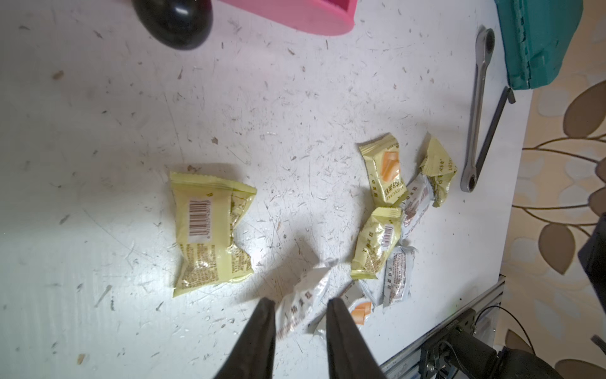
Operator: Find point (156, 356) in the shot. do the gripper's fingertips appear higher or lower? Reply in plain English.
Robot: In the shot, the gripper's fingertips appear higher than point (156, 356).
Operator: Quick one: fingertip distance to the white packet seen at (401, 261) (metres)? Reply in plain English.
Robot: 0.216 metres.
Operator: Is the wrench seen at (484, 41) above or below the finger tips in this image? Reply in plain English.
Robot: The wrench seen at (484, 41) appears above the finger tips in the image.
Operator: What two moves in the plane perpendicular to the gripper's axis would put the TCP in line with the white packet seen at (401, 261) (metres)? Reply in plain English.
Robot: Shift 0.125 metres to the right and 0.109 metres down.
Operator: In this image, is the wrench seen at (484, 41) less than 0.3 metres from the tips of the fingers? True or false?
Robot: false
